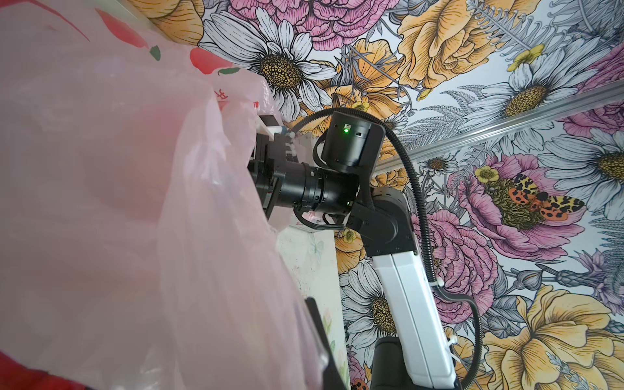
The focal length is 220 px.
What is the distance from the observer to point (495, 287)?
649 mm

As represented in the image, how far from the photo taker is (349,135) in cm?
28.5

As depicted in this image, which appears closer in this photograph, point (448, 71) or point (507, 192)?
point (448, 71)

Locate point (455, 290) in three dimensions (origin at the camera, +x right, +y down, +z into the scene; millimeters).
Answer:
(482, 307, 697)

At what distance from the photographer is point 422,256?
300 mm

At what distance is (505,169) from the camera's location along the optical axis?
72.3 cm

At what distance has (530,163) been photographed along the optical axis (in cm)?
69.2

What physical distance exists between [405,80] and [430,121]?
223mm

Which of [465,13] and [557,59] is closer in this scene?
[465,13]

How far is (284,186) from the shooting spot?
26.8 centimetres

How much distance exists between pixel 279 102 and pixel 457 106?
1.808 ft

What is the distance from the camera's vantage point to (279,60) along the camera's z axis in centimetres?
50.8

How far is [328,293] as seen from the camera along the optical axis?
2.373 ft

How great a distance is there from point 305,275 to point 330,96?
47.8cm

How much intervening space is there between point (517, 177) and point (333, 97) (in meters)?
0.64

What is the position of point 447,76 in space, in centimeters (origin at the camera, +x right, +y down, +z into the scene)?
(38.3, -27.5, 58.2)

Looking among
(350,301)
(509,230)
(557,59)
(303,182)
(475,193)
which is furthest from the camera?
(350,301)
